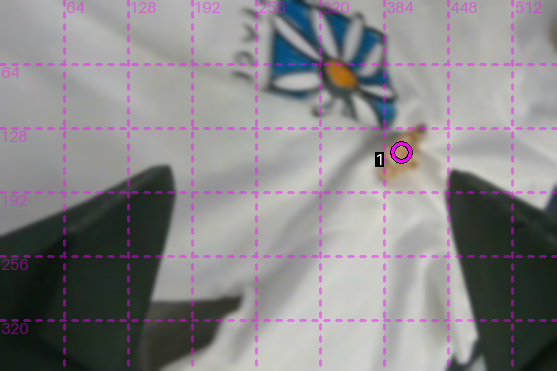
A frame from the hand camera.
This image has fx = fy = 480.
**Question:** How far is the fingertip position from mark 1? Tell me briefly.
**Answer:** Close to 13.2 cm.

